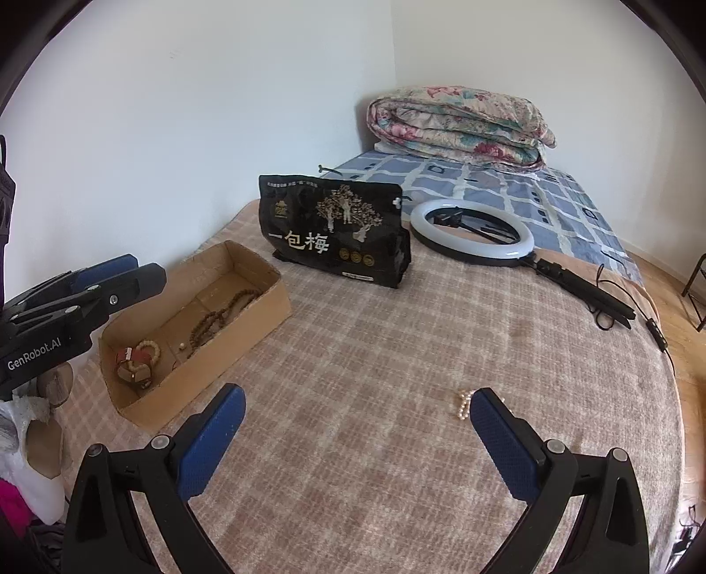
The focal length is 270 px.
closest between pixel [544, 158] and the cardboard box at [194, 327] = cardboard box at [194, 327]
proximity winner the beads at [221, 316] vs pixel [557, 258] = beads at [221, 316]
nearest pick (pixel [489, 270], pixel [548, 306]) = pixel [548, 306]
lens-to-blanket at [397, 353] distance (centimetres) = 29.8
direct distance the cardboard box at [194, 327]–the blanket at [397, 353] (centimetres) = 27.7
